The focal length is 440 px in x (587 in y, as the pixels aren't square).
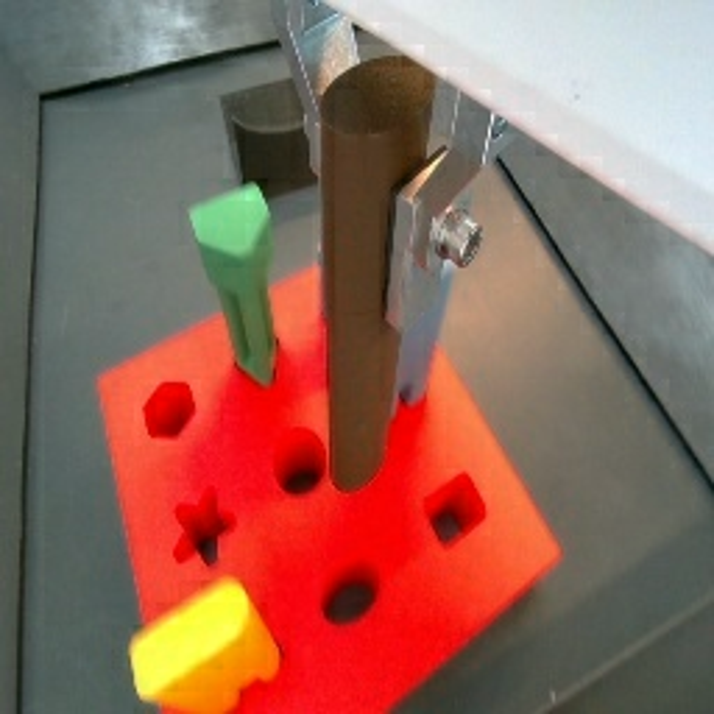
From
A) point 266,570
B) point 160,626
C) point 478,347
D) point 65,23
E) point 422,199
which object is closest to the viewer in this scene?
point 422,199

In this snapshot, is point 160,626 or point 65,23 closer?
point 160,626

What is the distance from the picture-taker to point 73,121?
1.705 feet

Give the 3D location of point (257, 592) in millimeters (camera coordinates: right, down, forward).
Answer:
(-52, 101, 251)

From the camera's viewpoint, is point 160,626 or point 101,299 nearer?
point 160,626

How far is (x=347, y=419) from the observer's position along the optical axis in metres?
0.184

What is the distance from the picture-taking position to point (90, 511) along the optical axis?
0.318m

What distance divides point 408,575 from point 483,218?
0.311 m

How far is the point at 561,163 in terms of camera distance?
452mm

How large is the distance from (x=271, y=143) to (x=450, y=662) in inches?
14.52

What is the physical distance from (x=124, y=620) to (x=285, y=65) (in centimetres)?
52.2

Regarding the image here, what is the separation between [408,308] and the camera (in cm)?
13.3

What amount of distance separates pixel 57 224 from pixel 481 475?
44.9 cm

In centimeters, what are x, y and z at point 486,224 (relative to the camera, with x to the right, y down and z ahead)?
(14.5, -10.7, 45.8)

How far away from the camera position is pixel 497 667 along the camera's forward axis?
0.279m

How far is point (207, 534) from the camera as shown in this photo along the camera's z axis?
0.296 m

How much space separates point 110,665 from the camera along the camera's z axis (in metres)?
0.276
